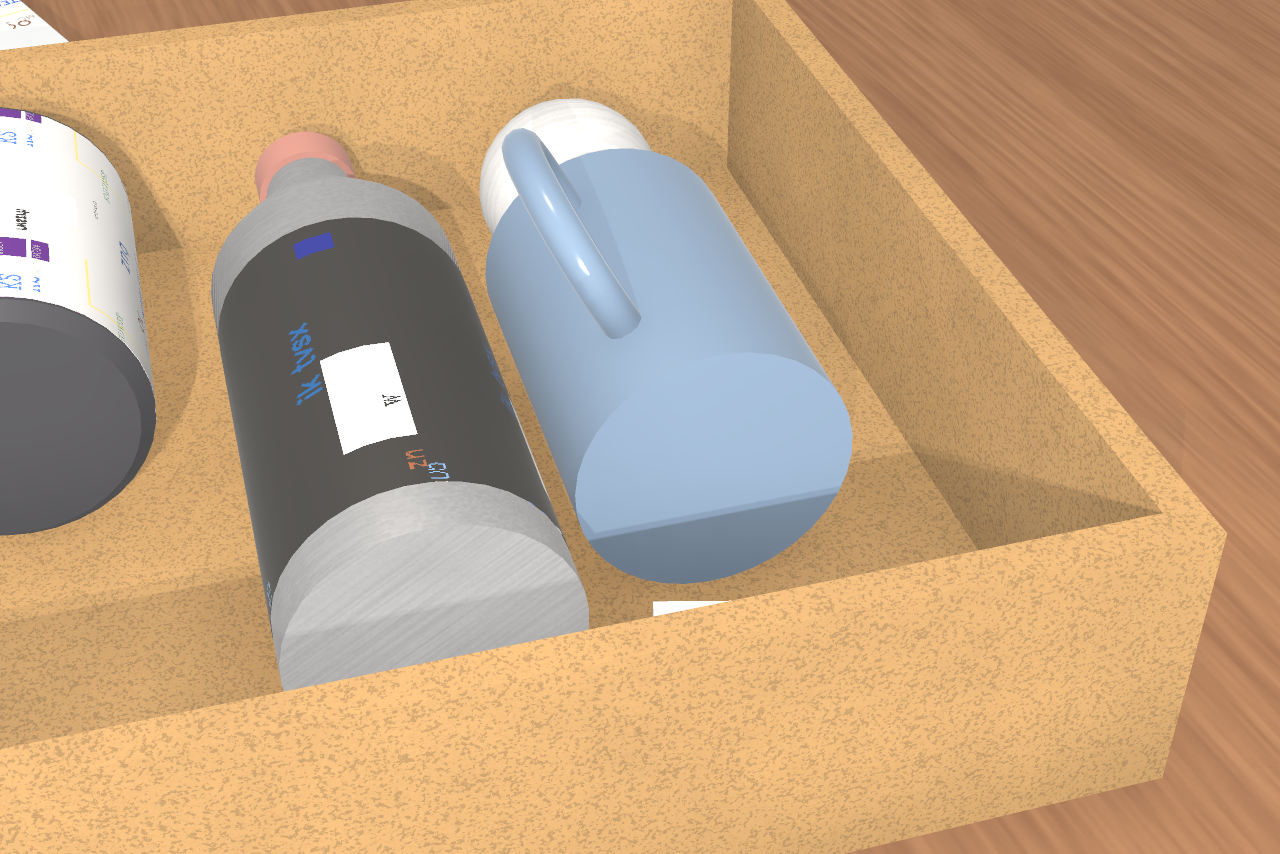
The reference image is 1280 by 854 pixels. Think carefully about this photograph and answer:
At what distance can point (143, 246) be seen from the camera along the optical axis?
0.586 m

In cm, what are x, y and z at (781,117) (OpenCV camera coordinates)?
(4.5, -9.7, 56.5)

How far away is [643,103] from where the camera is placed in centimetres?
60.7

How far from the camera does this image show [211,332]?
552mm

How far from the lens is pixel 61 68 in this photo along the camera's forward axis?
1.780ft

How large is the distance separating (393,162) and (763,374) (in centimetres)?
21.3

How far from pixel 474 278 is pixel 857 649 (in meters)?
0.255

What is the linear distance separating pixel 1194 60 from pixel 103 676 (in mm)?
483

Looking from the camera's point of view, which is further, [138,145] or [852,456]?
[138,145]

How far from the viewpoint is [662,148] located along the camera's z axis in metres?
0.619

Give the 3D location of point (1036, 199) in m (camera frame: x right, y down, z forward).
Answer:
(0.137, -0.078, 0.620)

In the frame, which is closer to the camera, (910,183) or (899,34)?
(910,183)

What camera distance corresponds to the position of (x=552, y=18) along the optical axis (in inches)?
22.77

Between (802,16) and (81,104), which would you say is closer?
(81,104)

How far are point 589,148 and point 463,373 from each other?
133 mm

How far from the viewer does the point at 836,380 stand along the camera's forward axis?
1.746 feet

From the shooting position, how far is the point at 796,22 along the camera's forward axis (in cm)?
55.9
